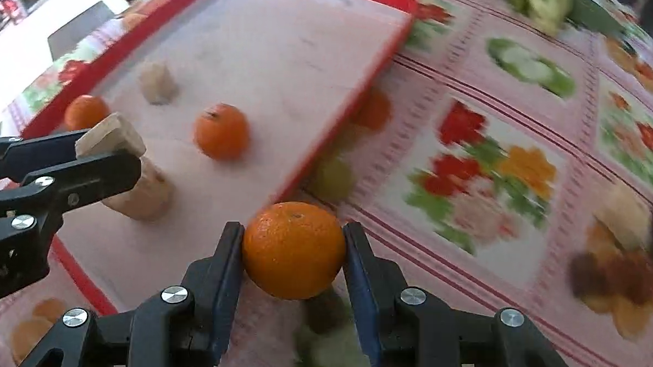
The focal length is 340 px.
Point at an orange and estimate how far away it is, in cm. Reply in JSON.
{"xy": [293, 243], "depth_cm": 10.1}
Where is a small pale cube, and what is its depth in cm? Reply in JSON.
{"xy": [159, 87], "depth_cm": 22.7}
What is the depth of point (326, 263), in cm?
10.0
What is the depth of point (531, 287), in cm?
13.4
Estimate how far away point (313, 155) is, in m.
0.166
